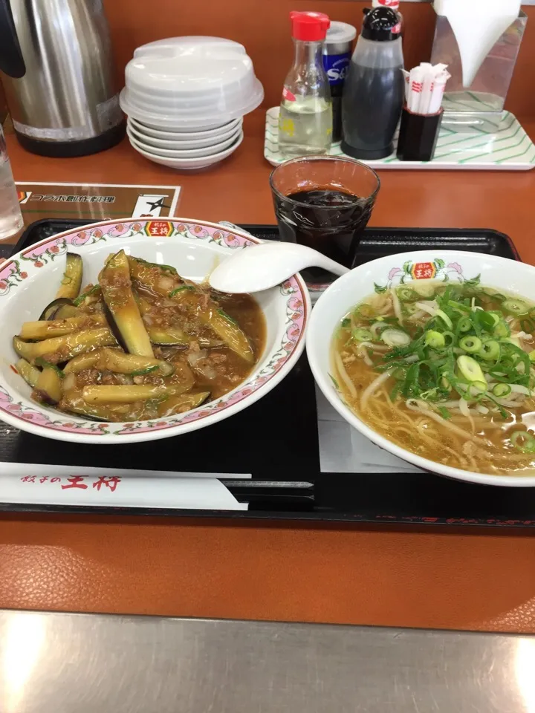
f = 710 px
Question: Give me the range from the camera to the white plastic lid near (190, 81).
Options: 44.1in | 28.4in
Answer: 28.4in

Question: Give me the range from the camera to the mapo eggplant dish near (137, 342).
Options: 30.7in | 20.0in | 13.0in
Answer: 20.0in

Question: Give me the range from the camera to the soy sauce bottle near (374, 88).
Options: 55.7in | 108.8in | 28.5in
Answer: 28.5in

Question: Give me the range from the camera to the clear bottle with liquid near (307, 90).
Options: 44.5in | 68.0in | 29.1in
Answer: 29.1in

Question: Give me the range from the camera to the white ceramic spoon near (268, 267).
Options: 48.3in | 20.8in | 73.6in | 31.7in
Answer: 20.8in

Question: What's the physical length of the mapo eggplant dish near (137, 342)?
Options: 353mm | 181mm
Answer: 181mm

